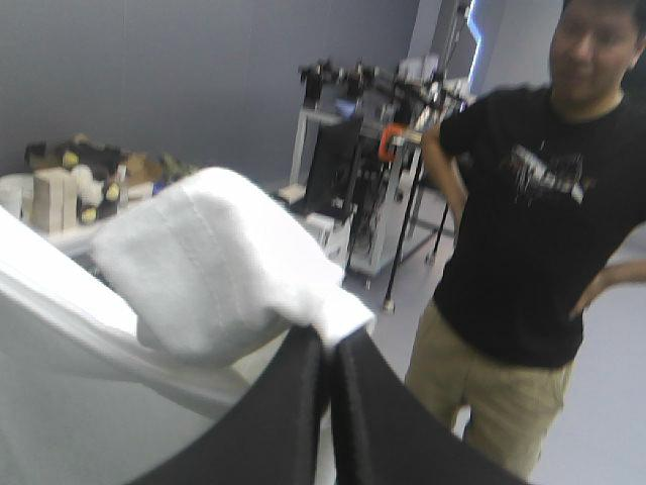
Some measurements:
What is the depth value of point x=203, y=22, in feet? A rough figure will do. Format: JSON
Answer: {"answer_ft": 10}
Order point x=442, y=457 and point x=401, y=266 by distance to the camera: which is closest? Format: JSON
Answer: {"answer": "point x=442, y=457"}
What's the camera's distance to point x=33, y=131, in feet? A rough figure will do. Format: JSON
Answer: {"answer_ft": 8}
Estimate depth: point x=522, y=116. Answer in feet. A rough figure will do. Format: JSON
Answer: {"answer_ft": 3}
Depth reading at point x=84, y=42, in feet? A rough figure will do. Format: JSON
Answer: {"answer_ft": 8}
